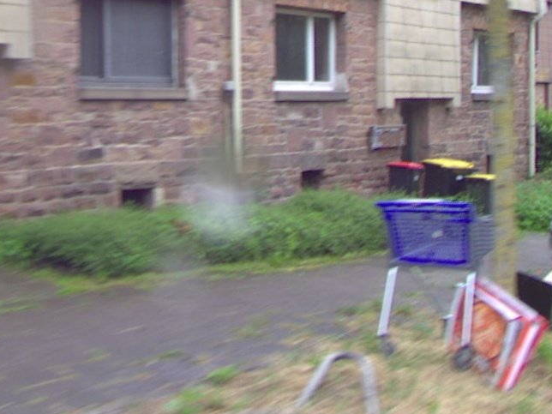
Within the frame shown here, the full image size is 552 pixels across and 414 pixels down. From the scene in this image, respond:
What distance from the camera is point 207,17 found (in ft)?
36.2

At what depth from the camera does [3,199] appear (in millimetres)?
8636

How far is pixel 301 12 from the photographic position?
12931 millimetres

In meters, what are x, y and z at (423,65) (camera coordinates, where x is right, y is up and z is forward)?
(2.40, 2.31, 14.99)

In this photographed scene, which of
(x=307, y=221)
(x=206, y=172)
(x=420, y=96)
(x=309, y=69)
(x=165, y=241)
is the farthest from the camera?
(x=420, y=96)

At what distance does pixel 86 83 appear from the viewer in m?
9.71

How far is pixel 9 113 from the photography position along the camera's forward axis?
8.63 metres

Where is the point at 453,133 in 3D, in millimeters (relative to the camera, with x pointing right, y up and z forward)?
(3119, 1321, 16347)

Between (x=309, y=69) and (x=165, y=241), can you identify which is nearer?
(x=165, y=241)

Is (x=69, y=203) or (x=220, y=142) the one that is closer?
(x=69, y=203)

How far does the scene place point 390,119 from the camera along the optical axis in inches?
576

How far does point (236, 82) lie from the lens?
37.2 feet

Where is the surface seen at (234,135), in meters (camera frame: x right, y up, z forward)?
(-0.57, 0.93, 11.53)

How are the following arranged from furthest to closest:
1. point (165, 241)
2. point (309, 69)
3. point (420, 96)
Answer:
point (420, 96) > point (309, 69) > point (165, 241)

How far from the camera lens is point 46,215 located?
8960 mm

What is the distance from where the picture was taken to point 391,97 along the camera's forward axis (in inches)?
563

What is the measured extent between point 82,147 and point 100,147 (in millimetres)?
265

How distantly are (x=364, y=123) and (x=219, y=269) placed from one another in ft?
19.7

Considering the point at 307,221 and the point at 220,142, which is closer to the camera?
the point at 307,221

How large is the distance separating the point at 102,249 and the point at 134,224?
2.66 feet

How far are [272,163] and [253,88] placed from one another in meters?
1.06

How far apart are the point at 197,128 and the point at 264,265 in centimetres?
255

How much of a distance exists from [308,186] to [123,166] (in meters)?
4.15
